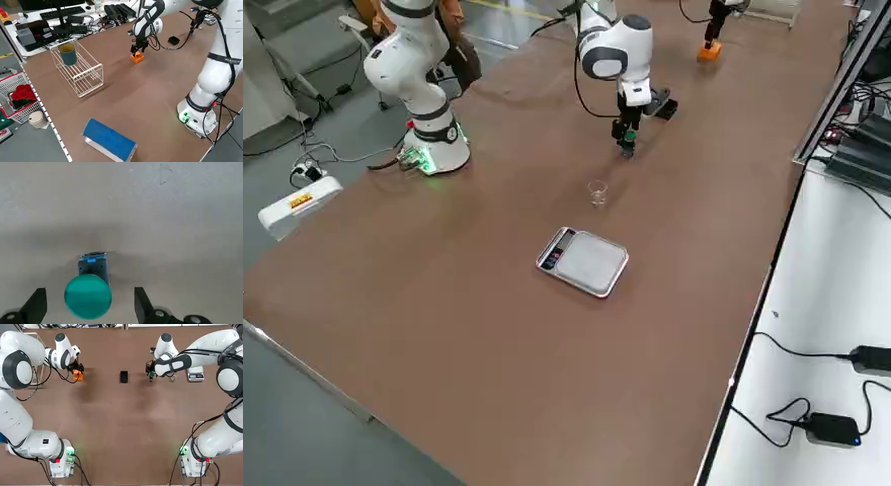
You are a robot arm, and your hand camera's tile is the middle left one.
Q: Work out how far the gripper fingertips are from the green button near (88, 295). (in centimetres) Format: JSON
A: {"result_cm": 2.0}
